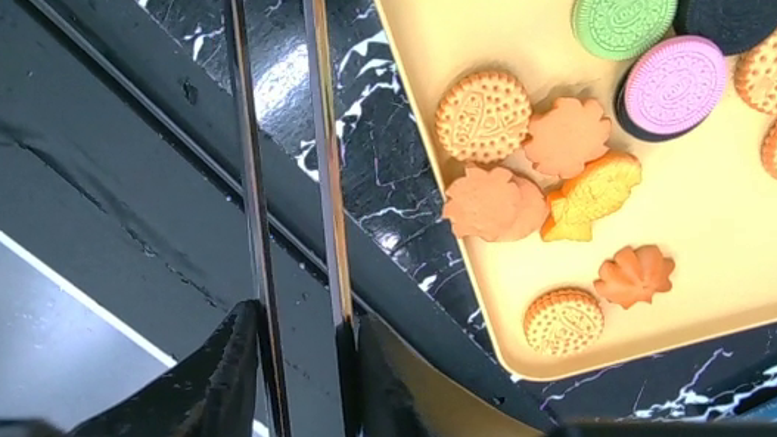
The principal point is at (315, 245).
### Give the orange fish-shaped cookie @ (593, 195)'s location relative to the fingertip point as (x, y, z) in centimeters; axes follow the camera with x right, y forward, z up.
(14.8, 15.3, 4.6)

